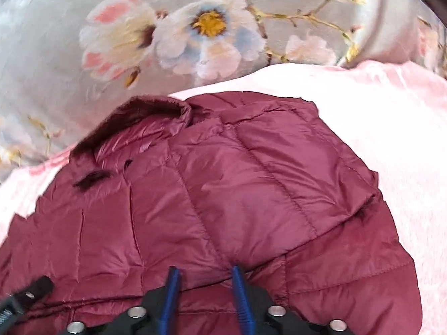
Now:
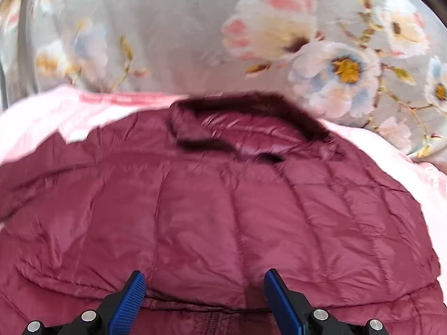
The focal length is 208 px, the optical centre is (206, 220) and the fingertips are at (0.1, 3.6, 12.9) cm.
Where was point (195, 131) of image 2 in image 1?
[84, 171]
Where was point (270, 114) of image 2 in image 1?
[143, 116]
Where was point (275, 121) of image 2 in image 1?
[147, 121]
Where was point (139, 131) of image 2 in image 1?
[57, 189]
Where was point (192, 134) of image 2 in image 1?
[79, 176]
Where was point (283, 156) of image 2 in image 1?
[139, 155]
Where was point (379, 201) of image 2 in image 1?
[234, 142]
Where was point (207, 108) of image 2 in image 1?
[97, 142]
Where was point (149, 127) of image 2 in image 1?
[63, 182]
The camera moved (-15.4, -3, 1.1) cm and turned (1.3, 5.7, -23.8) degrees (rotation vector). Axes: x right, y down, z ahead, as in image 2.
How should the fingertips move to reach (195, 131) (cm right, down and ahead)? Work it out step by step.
Same point in image 1: (84, 171)
Lens distortion: too large to triangulate
Depth by eye ≈ 24.6 cm
Right of the camera ≈ -1.4 cm
Down from the camera ≈ -11.3 cm
Offset = (right, down, depth) − fingertips = (-1.4, -11.3, 24.6) − (0.1, 3.6, 12.9) = (-1.5, -14.9, 11.7) cm
Would closing now pinch that exact spot? no
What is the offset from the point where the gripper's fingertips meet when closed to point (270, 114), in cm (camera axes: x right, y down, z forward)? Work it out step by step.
Same point in image 1: (143, 116)
Lens distortion: too large to triangulate
Depth by eye ≈ 27.8 cm
Right of the camera ≈ 9.8 cm
Down from the camera ≈ -16.4 cm
Offset = (right, down, depth) − fingertips = (9.8, -16.4, 27.8) − (0.1, 3.6, 12.9) = (9.7, -20.0, 14.9) cm
Would closing now pinch that exact spot? no
